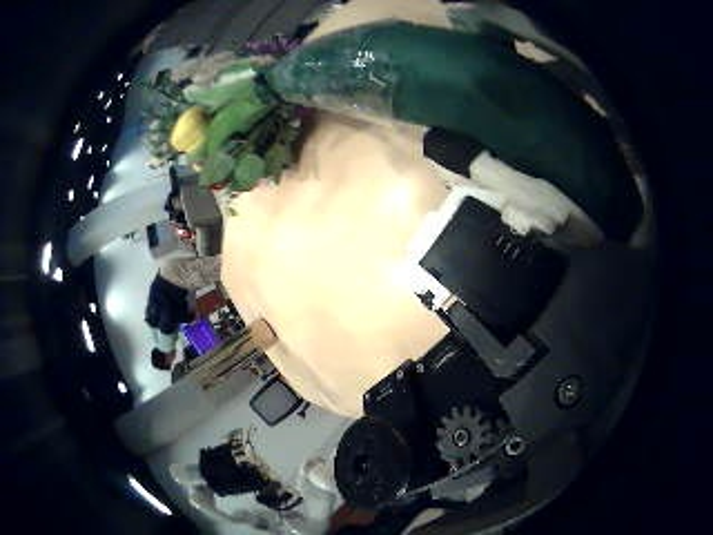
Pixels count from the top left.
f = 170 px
How do pixel (299, 197) and pixel (397, 302) compare, which is closer to the camera? Format: JSON
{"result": "pixel (397, 302)"}

How do pixel (246, 302) and pixel (346, 275) compare, which is closer to the camera? Format: JSON
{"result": "pixel (346, 275)"}

How do pixel (246, 397) and pixel (324, 186) compare, which is closer to the camera? Format: JSON
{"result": "pixel (324, 186)"}

Is pixel (232, 360) less than 34 in out from the lens? Format: JSON
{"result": true}

how far is pixel (299, 197) from pixel (232, 360) in real life
Answer in inches. Format: JSON
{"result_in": 18.5}

